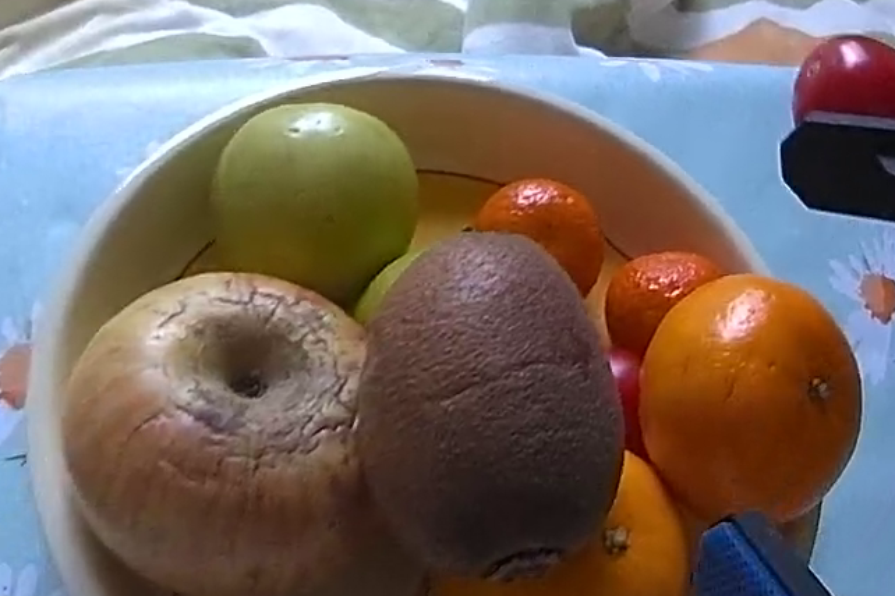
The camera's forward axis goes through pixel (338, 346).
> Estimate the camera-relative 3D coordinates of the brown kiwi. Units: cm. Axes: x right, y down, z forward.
[2.5, 2.7, 13.9]
